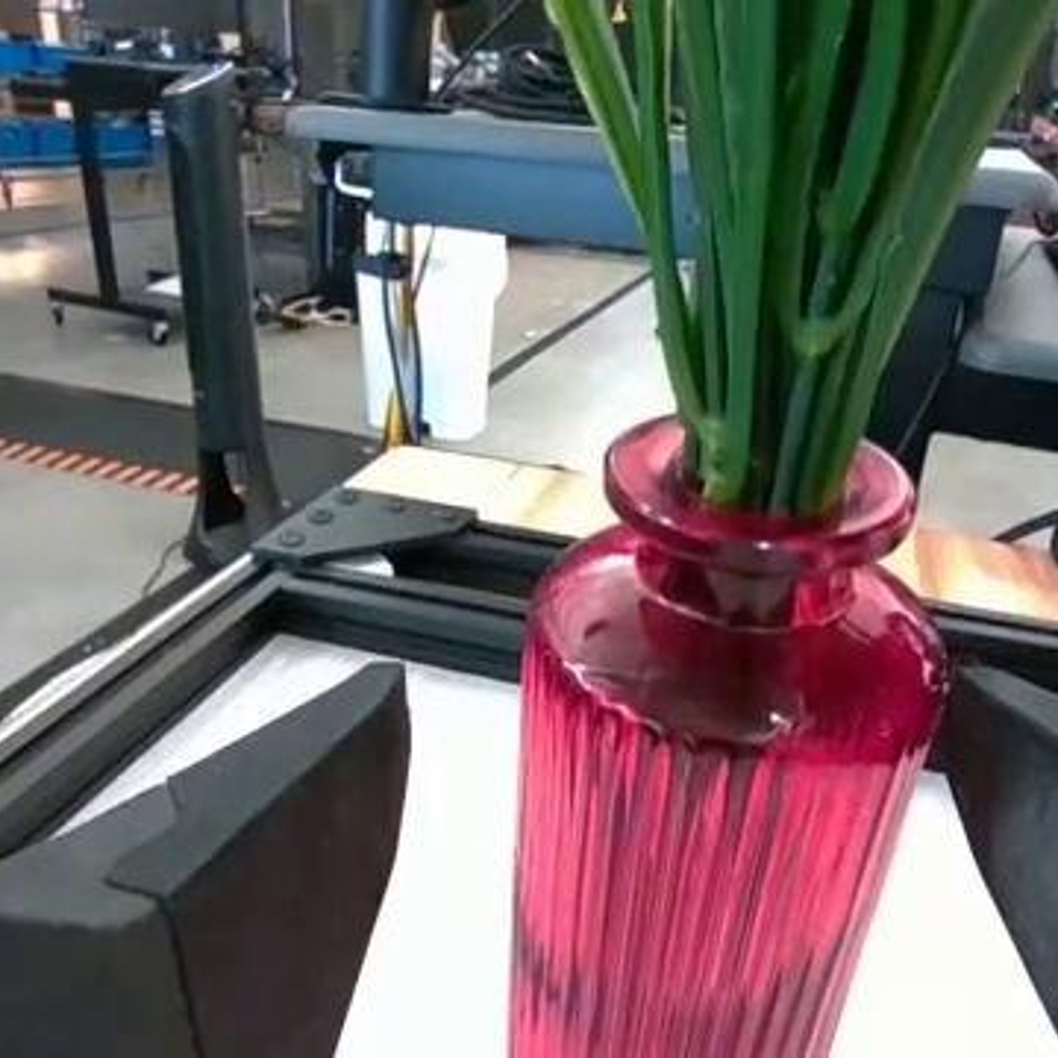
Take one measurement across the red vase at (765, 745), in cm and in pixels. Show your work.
Real size: about 4.8 cm
Edge pixels: (521, 736), (923, 751)
Size in pixels = sqrt((923 - 521)^2 + (751 - 736)^2) = 402 px
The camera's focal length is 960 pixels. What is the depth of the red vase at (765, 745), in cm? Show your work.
Depth = focal length * real size / size in pixels = 960 * 4.8 / 402 = 11.5 cm
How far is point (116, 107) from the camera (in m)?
3.24
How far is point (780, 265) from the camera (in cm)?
9.3
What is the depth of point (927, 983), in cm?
20.4
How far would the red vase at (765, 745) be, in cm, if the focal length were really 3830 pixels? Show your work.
Depth = focal length * real size / size in pixels = 3830 * 4.8 / 402 = 45.7 cm
